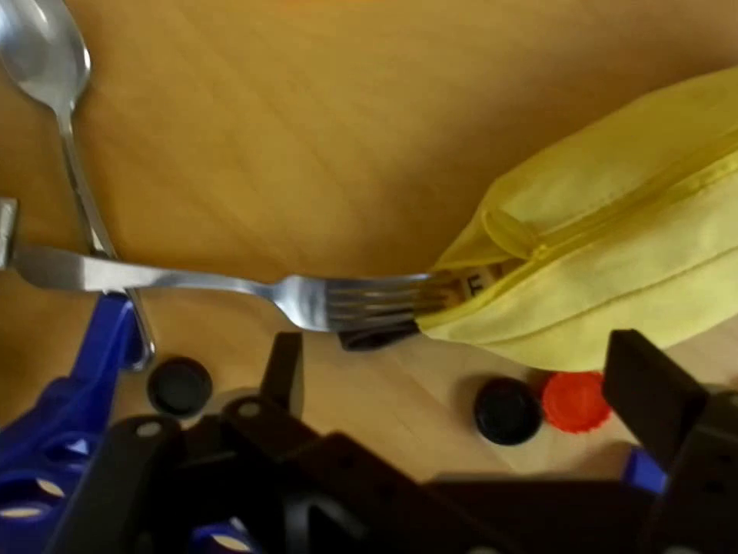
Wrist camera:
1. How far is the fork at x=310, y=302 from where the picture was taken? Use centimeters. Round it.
Looks like 25 cm.
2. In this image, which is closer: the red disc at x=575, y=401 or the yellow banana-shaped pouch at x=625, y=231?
The yellow banana-shaped pouch, I think.
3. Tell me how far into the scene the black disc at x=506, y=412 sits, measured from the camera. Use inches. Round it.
About 10 in from the camera.
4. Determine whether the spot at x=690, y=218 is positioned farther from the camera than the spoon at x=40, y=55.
No.
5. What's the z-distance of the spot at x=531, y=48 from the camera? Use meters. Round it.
The spot at x=531, y=48 sits about 0.24 m away.
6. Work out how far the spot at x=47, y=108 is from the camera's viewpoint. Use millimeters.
Somewhere near 272 mm.
